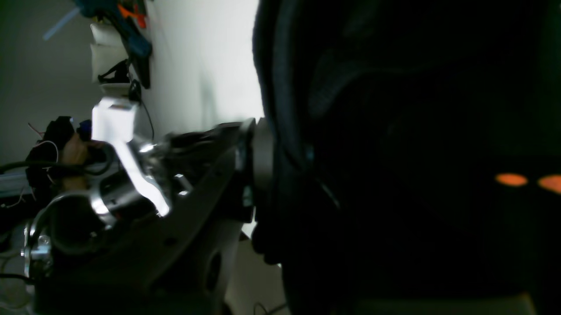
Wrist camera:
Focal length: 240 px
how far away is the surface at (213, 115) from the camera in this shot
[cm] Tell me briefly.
I'd estimate 35.9 cm.
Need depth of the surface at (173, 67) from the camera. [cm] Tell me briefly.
The surface at (173, 67) sits about 50.6 cm away.
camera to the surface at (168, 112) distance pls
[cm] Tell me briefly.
The camera is 56.5 cm from the surface at (168, 112).
